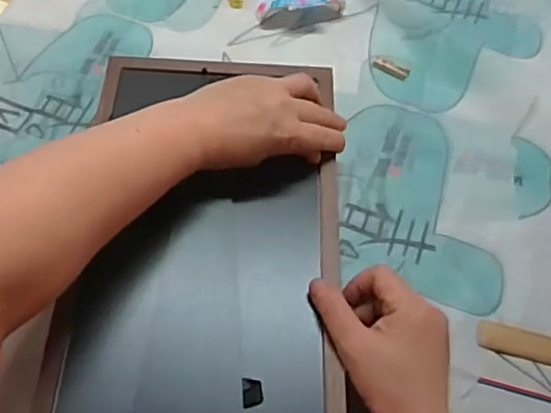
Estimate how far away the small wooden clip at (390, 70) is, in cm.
60.3
